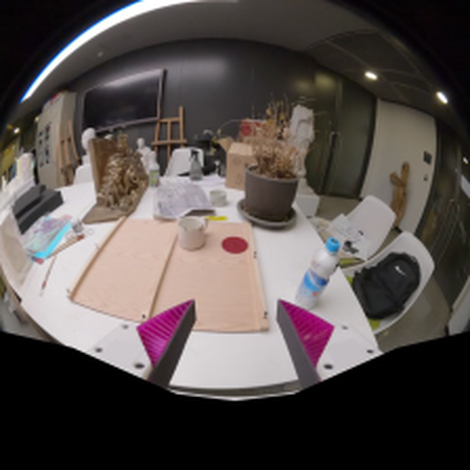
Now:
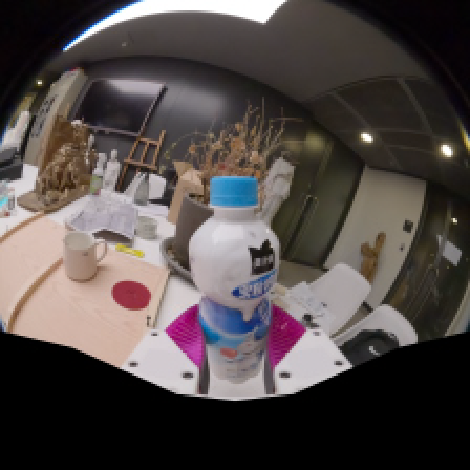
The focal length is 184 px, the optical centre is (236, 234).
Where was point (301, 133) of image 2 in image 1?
[309, 76]
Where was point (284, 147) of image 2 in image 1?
[298, 94]
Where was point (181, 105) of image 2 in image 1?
[188, 81]
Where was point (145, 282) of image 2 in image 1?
[239, 234]
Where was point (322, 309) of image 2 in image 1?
[359, 236]
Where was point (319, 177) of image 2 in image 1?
[338, 113]
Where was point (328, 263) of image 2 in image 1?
[363, 192]
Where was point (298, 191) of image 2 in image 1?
[322, 130]
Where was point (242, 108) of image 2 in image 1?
[246, 65]
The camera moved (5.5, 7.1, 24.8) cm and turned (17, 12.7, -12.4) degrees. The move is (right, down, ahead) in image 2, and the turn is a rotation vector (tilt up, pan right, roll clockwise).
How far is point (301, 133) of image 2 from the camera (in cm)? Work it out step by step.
In image 1: (309, 76)
Lens distortion: too large to triangulate
Depth by eye ≈ 250.4 cm
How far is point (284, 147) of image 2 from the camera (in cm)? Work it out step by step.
In image 1: (298, 94)
Lens distortion: too large to triangulate
Depth by eye ≈ 249.2 cm
